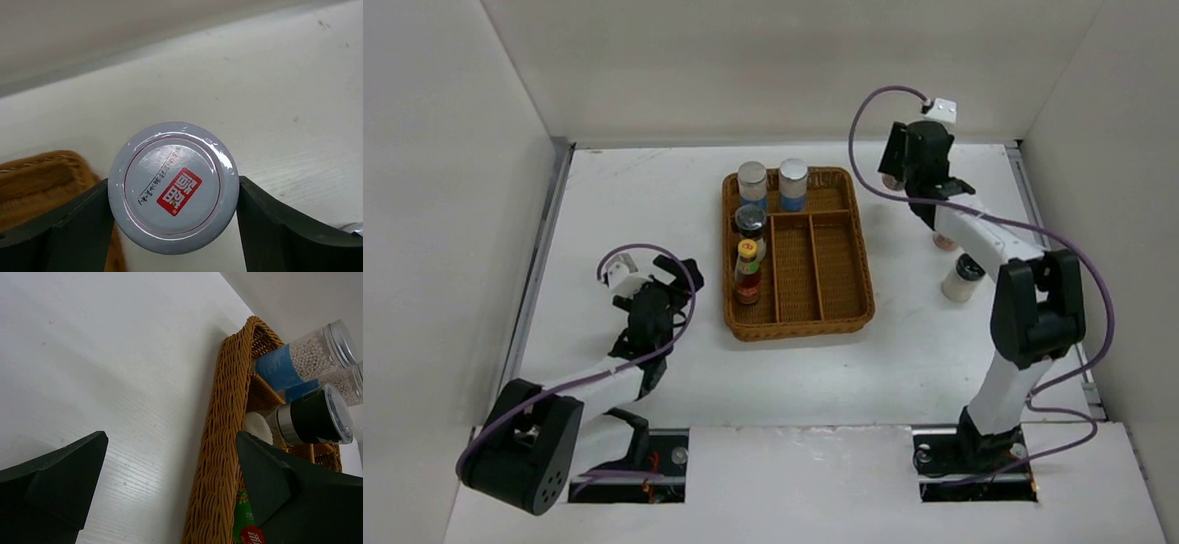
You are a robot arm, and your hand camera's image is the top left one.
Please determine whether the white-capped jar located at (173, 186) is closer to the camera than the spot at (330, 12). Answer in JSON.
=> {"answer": true}
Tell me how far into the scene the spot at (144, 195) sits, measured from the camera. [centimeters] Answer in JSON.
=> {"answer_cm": 12.5}
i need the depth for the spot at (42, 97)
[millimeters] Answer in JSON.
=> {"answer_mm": 381}
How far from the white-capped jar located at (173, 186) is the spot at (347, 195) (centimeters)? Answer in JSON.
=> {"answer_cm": 24.6}
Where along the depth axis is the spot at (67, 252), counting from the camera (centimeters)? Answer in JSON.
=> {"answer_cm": 8.4}
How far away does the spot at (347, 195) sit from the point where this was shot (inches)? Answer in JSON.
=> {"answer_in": 11.5}
